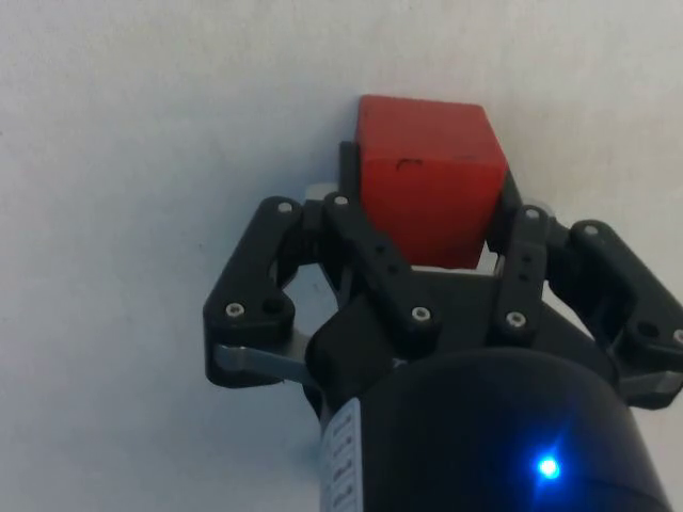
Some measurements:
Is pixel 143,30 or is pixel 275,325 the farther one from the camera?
pixel 143,30
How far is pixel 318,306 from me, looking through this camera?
about 327 millimeters
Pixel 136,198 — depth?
about 290 millimeters
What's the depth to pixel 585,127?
about 269 millimeters
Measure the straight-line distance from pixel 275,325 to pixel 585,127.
about 179 millimeters
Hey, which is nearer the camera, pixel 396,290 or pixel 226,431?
pixel 396,290
